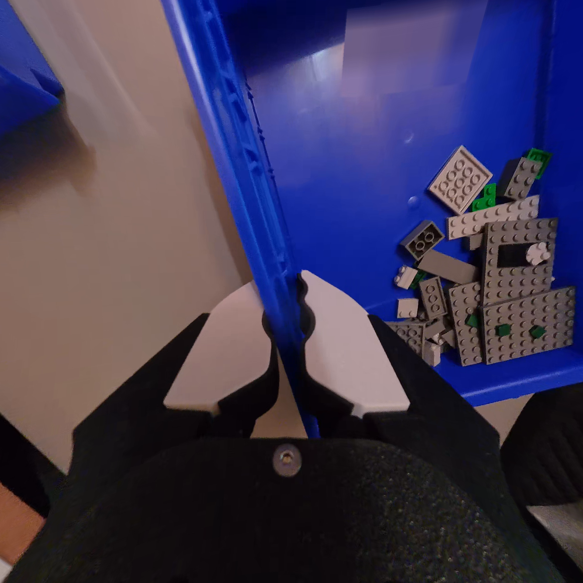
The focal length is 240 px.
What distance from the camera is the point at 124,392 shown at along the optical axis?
2.57 inches

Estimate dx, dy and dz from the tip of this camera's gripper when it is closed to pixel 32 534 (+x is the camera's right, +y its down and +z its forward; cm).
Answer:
(-23.0, 22.6, 7.5)

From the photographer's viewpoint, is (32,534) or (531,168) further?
(32,534)

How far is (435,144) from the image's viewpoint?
166mm

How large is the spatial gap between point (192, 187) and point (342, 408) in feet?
0.552

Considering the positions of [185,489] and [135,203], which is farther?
[135,203]

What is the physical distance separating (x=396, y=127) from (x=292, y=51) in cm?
7.9

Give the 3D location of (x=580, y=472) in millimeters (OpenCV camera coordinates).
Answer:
(306, 192, 259)

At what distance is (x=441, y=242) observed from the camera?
0.189m

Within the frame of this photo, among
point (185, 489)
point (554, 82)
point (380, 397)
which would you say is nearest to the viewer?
point (185, 489)

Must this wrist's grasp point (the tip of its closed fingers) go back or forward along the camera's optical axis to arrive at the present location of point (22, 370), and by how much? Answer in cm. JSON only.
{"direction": "forward", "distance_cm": 6.8}

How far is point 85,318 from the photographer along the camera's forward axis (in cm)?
19.9

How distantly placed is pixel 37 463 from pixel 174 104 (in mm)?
359

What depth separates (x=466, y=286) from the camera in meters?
0.190

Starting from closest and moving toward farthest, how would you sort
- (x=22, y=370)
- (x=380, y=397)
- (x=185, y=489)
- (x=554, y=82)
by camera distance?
(x=185, y=489), (x=380, y=397), (x=554, y=82), (x=22, y=370)

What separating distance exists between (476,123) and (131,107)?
0.733ft

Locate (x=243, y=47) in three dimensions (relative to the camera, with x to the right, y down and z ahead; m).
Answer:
(-0.028, -0.144, 0.144)

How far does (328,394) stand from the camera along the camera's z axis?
67 millimetres

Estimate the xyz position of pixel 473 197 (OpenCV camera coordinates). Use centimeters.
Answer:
(13.0, -6.7, 17.5)

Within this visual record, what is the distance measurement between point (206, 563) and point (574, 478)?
1.380ft

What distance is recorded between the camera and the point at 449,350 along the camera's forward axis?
215 mm

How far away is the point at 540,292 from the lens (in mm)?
182

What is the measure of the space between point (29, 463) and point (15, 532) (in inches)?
2.18

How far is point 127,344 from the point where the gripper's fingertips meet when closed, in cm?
16.2

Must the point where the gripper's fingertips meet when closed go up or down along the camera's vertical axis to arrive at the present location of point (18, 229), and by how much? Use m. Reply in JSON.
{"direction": "up", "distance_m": 0.035}

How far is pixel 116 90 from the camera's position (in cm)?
14.9
